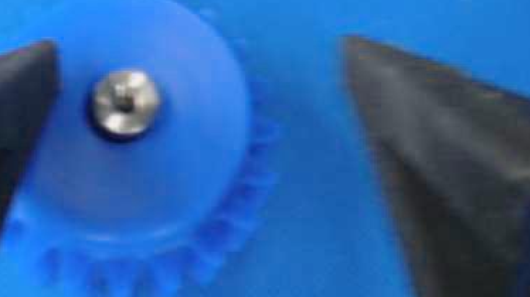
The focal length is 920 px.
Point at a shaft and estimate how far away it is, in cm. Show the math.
Pixel: (125, 103)
Opposite edges: (91, 105), (159, 105)
Size in the image = 159 − 91 = 68 px
Actual size ≈ 1.2 cm
Distance = focal length × actual size ÷ size in the image = 920 × 1.2 ÷ 68 = 16.2 cm
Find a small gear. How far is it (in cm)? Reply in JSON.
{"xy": [156, 169], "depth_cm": 15.8}
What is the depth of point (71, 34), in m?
0.17
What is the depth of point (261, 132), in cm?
17.2
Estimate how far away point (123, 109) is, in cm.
15.9
